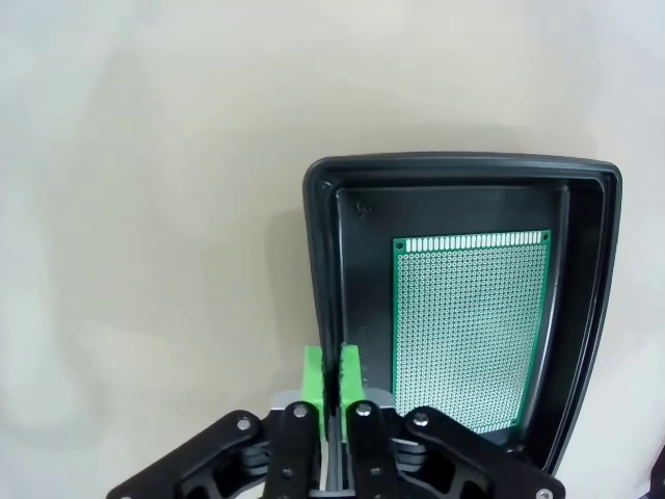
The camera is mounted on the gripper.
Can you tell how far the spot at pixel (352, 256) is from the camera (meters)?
Looks like 0.159 meters.

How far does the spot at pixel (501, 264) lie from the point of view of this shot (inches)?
Its depth is about 6.5 inches.

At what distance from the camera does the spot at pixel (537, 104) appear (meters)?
The spot at pixel (537, 104) sits about 0.147 meters away.

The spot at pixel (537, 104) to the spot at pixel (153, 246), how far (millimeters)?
I get 188 millimeters.

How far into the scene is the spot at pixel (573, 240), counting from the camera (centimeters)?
Close to 15.8 centimeters.

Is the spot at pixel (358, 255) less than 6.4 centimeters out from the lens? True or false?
False.

